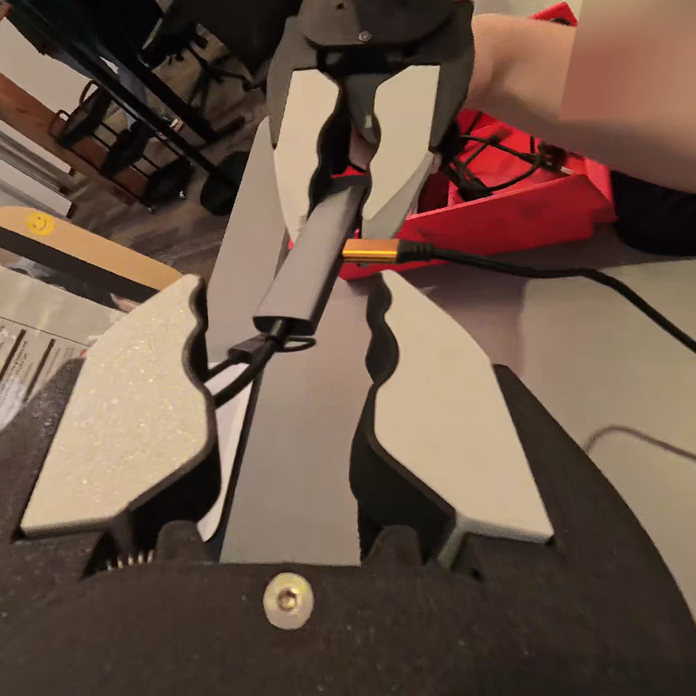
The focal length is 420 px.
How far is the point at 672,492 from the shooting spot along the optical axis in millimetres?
324

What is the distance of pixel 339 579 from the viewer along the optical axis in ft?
0.180

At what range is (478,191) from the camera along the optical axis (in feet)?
1.332

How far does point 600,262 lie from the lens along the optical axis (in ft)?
1.309

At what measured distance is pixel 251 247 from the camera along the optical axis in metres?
0.682

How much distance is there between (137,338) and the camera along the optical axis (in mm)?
91

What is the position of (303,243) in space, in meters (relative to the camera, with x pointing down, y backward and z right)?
(-0.042, -0.162, -0.018)

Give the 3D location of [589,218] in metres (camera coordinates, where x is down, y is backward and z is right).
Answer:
(-0.111, -0.374, 0.198)

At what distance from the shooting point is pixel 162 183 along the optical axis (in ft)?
8.138

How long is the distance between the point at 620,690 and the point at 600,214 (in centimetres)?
38.6

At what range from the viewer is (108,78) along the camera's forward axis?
155.0 cm

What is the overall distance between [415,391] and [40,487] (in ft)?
0.220

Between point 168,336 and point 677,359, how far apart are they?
0.378 metres

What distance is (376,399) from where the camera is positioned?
8.5 cm

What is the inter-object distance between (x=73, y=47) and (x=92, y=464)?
2.114 meters

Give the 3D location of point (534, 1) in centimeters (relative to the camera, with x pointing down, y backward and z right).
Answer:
(-46.9, -56.0, 24.8)
